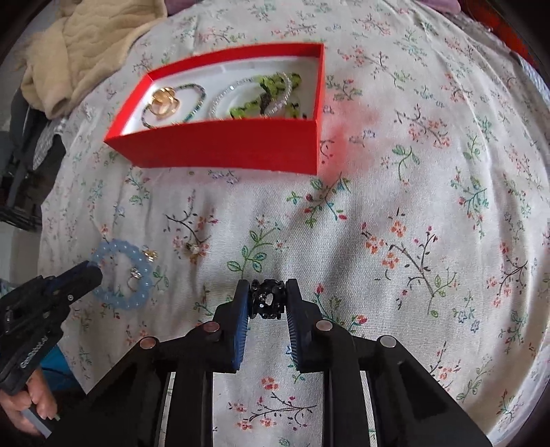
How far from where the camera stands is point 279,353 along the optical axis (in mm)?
122

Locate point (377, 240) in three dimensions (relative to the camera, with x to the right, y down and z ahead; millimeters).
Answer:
(67, 5, 120)

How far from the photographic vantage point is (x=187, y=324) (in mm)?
138

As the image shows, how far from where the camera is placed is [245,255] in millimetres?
143

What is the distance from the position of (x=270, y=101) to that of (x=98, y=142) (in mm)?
290

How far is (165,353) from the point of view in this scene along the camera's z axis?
2.45 inches

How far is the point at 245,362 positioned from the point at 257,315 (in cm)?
3.6

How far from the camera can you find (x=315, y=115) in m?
0.093

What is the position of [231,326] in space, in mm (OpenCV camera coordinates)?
(-15, 38, 79)

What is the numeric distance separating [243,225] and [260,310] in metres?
0.060

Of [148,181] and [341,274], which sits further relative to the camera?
[148,181]

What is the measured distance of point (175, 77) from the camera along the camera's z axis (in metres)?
0.154

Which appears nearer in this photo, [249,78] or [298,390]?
[298,390]

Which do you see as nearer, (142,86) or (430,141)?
(430,141)

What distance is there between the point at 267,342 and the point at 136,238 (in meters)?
0.144

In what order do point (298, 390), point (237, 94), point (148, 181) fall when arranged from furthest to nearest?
point (148, 181) > point (237, 94) > point (298, 390)

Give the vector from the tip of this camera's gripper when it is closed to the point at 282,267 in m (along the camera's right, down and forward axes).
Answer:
(0.008, -0.014, 0.005)

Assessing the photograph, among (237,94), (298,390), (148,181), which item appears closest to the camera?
(298,390)

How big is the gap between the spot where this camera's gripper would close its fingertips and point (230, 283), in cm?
3.0

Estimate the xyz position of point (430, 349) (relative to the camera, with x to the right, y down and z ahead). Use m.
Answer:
(0.108, 0.078, 0.094)

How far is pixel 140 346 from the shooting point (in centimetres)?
6.0

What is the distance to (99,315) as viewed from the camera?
0.154 metres

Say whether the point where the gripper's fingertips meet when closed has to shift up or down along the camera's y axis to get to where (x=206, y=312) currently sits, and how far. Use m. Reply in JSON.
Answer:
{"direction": "down", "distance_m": 0.020}

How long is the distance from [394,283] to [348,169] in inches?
3.21

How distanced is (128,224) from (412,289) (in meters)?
0.240

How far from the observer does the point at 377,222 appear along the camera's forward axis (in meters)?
0.122

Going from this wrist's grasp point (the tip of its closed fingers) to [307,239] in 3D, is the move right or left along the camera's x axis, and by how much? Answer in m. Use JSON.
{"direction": "right", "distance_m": 0.023}
